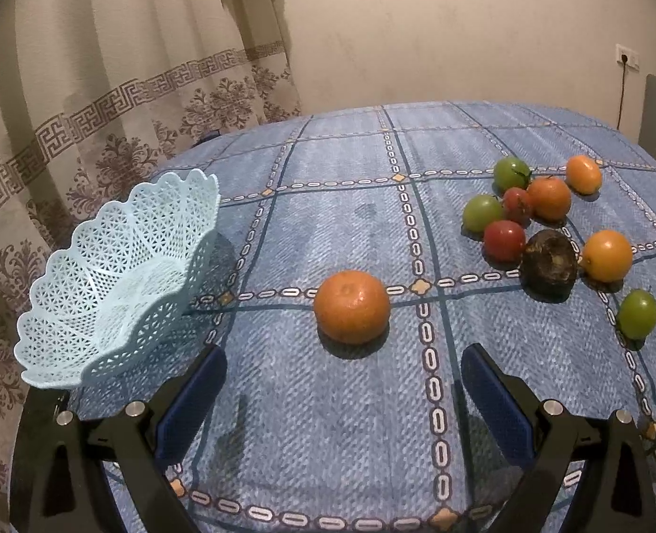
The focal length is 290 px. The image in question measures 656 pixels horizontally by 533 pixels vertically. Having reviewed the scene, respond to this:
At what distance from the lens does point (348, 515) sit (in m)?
0.088

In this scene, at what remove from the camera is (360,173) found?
27.2cm

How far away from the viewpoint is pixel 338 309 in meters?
0.134

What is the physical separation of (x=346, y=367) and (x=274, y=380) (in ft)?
0.125

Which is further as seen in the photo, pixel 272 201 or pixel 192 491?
pixel 272 201

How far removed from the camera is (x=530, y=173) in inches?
7.58

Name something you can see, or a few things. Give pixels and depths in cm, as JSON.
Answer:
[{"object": "blue basket", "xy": [112, 282], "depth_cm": 22.4}, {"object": "lone orange", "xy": [352, 307], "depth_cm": 13.2}]

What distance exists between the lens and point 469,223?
17.9 centimetres

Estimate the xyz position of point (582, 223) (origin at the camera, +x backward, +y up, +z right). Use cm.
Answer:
(-16.7, 3.5, 20.6)

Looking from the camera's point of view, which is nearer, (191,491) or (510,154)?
(191,491)

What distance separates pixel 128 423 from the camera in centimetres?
5.5

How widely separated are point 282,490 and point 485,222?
0.636 ft

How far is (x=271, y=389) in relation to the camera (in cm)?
13.6

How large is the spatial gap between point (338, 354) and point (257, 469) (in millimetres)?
72

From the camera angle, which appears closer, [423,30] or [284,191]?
[284,191]

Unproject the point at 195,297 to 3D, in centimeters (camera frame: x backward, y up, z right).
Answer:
(-19.3, -2.2, -9.5)

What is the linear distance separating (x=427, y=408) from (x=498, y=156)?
263mm

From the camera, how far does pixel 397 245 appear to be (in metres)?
0.194
